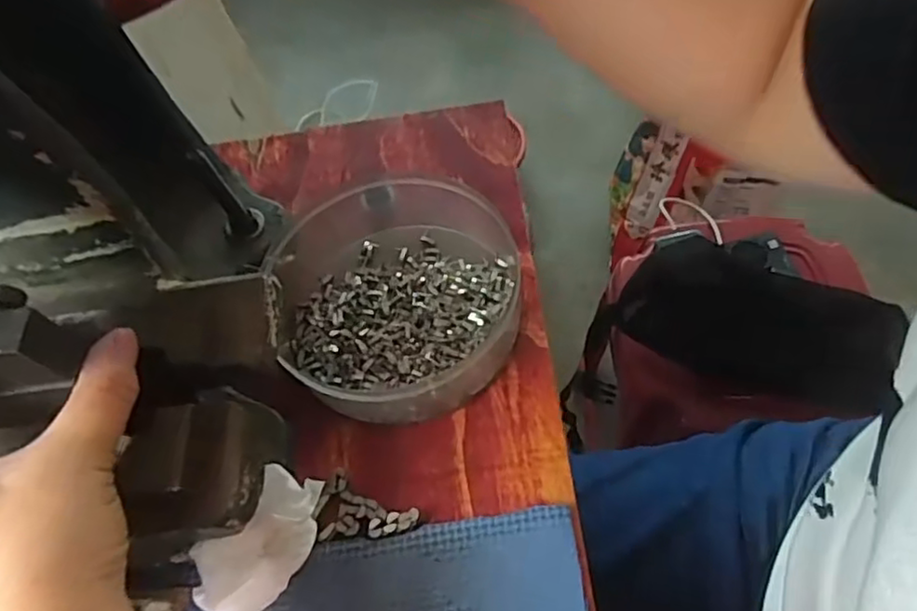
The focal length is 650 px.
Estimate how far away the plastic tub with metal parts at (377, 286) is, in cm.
37.0
